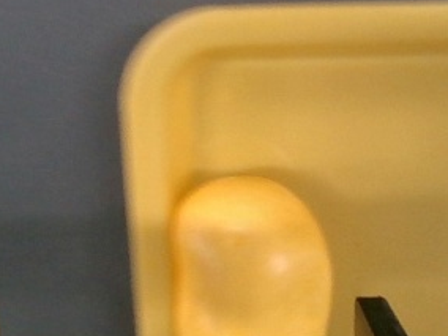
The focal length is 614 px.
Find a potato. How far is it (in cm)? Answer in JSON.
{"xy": [251, 284], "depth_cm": 22.6}
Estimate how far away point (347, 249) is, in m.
0.269
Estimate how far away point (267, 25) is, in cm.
23.1
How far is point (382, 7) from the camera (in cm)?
22.7
